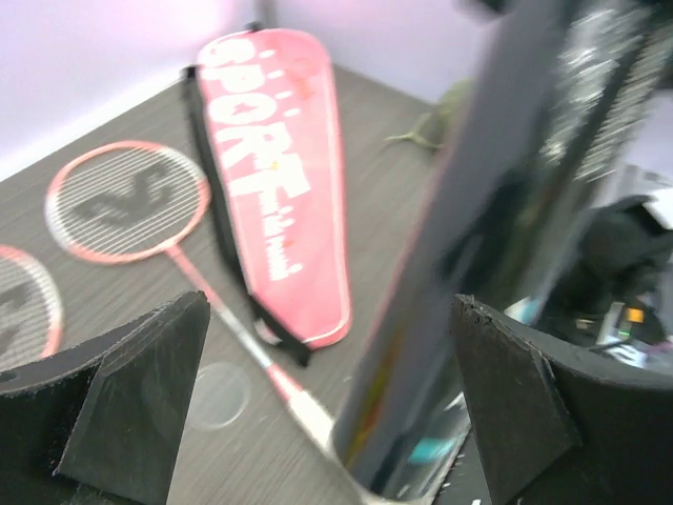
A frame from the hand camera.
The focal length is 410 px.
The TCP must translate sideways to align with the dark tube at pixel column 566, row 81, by 7.8 cm right.
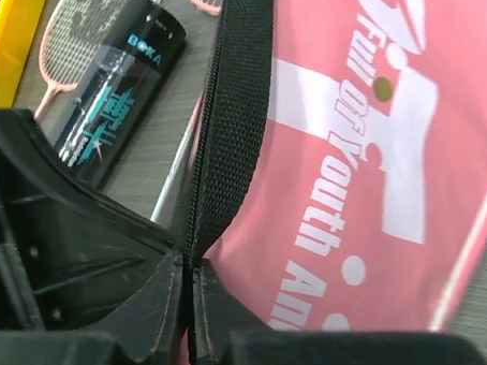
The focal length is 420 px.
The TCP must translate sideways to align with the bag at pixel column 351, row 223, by 6.7 cm right.
